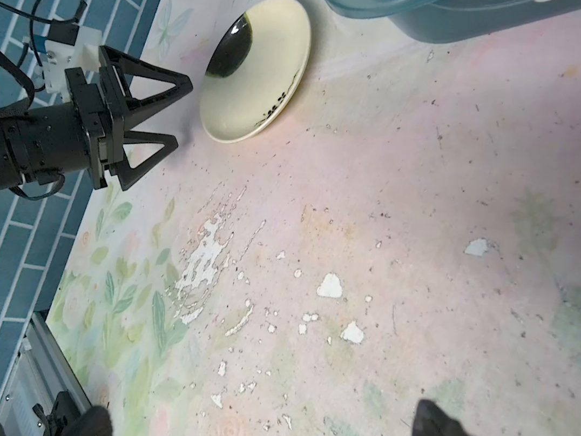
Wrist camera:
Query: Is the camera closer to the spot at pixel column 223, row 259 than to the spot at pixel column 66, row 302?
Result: yes
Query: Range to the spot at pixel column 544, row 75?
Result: 23.3 cm
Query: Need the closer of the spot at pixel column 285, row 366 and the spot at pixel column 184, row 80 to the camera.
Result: the spot at pixel column 285, row 366
